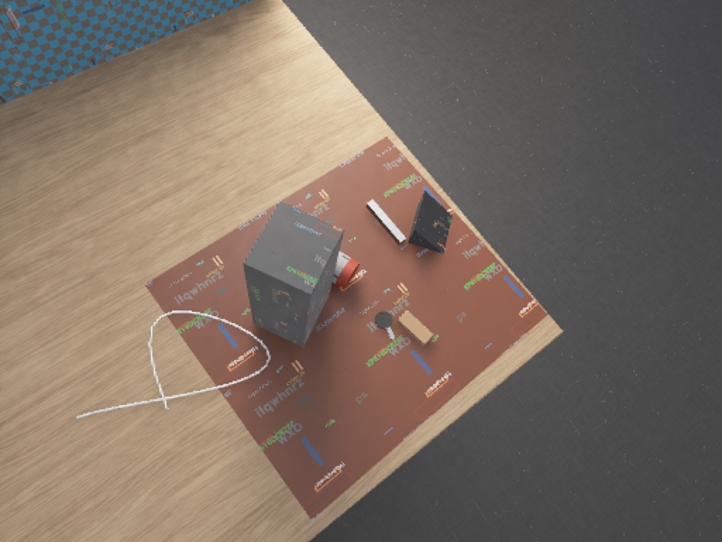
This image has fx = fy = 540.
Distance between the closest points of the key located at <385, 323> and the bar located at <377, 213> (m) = 0.12
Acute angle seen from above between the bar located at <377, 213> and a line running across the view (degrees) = 51
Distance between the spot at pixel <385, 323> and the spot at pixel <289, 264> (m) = 0.28
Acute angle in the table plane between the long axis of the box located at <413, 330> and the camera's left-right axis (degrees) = 43
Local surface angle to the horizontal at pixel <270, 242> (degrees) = 0
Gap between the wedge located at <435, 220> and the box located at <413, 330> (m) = 0.12
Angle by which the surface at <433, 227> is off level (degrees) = 38
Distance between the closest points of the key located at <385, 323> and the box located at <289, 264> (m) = 0.08
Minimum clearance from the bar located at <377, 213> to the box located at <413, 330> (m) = 0.11
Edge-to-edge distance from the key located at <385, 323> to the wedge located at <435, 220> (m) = 0.13
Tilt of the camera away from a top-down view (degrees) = 23
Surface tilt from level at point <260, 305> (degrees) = 90
